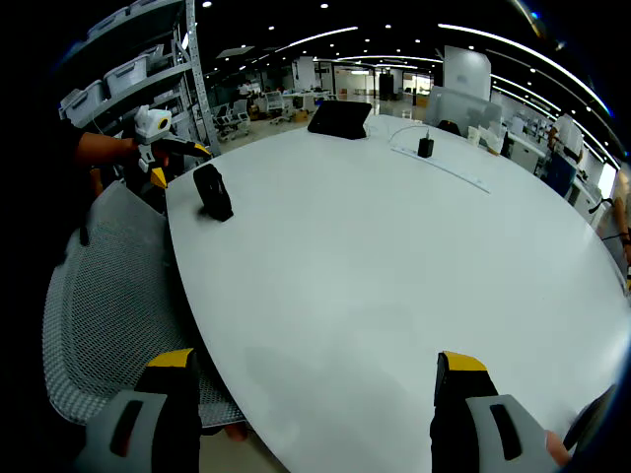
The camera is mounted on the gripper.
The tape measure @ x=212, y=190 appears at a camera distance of 314 millimeters.
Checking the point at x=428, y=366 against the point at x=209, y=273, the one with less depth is the point at x=428, y=366.
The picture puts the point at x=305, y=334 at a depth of 186 millimeters.
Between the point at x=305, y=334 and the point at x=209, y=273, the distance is 151 millimeters.
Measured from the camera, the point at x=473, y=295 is 194 millimeters away.
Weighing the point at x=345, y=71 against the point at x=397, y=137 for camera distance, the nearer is the point at x=397, y=137.
